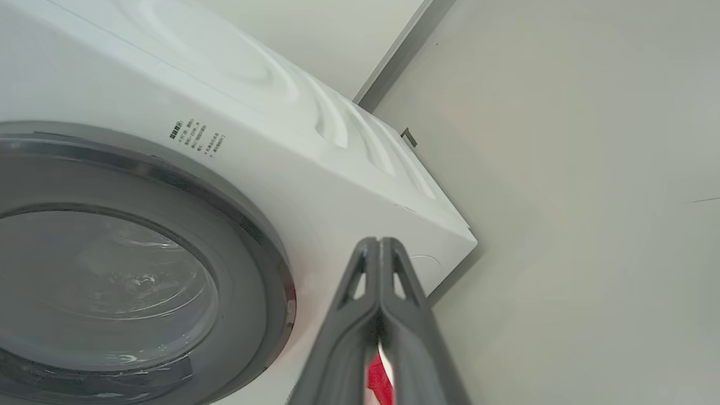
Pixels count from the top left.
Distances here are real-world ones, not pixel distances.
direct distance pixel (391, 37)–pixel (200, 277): 741 mm.
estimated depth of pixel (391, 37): 988 mm.
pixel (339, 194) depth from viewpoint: 466 mm.
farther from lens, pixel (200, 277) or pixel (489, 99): Pixel (489, 99).
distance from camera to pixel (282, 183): 443 mm.
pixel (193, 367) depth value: 548 mm.
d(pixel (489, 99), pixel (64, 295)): 788 mm.
